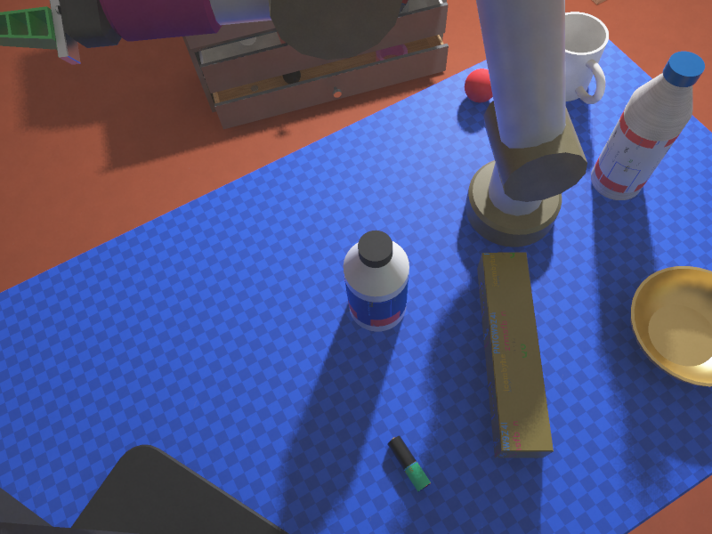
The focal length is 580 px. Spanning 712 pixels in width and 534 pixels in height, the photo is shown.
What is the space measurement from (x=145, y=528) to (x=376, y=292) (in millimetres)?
293

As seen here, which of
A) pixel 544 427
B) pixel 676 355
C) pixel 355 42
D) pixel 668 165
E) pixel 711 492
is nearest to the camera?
pixel 355 42

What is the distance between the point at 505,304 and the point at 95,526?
1.399ft

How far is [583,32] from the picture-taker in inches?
27.48

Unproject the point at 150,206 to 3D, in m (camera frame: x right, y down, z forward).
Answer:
(-0.594, -0.177, 1.681)

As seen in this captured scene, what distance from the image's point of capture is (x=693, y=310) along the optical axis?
586 millimetres

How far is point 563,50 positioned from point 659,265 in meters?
0.295

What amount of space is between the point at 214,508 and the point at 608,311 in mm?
428

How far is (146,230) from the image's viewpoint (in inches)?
26.18

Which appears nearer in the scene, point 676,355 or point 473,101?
point 676,355

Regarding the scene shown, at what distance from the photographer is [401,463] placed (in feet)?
1.731

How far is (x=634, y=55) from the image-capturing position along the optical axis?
1.847 m

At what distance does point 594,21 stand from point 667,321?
356 mm

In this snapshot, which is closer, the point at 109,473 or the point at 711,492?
the point at 109,473

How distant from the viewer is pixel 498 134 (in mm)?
535

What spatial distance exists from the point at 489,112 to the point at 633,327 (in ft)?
0.805

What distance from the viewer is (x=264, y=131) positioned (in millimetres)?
1783

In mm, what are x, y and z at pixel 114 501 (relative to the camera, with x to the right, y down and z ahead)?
(-219, 213, 526)

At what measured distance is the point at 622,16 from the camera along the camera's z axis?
1.926m

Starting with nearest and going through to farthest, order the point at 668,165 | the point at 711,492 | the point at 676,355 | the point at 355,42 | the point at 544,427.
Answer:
the point at 355,42 < the point at 544,427 < the point at 676,355 < the point at 668,165 < the point at 711,492

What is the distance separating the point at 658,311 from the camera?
0.587 m

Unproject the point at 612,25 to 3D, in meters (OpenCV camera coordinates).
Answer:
(0.845, -0.795, 1.910)

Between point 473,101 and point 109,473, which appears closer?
point 109,473
